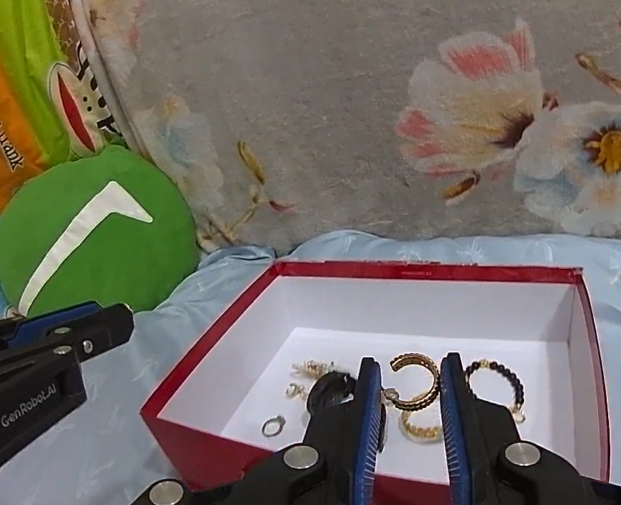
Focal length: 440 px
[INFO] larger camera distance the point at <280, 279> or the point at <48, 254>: The point at <48, 254>.
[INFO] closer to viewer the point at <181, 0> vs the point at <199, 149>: The point at <181, 0>.
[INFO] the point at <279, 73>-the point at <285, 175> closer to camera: The point at <279, 73>.
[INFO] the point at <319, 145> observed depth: 0.569 metres.
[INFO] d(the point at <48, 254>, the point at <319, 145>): 0.452 metres.
